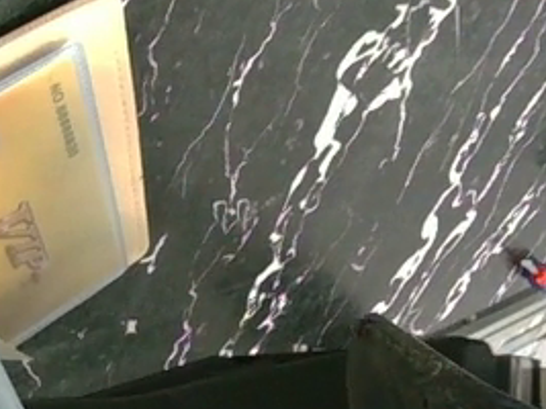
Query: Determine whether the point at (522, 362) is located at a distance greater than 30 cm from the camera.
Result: No
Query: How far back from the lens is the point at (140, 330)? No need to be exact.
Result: About 32 cm
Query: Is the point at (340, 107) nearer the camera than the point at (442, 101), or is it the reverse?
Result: The point at (340, 107)
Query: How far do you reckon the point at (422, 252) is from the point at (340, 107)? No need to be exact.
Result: About 18 cm
